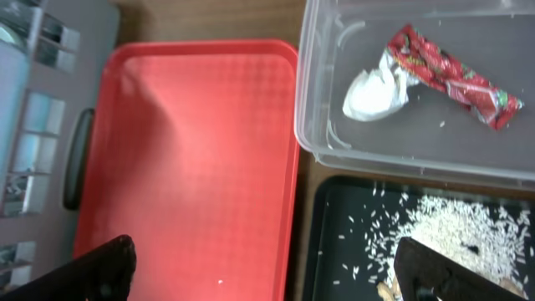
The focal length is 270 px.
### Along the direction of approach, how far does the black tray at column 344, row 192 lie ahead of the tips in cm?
About 18.2 cm along the axis.

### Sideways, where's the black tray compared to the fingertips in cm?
From here, 8.7 cm right.

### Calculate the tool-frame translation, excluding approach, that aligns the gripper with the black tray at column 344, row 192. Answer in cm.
The gripper should go 8.7 cm right and 9.7 cm down.

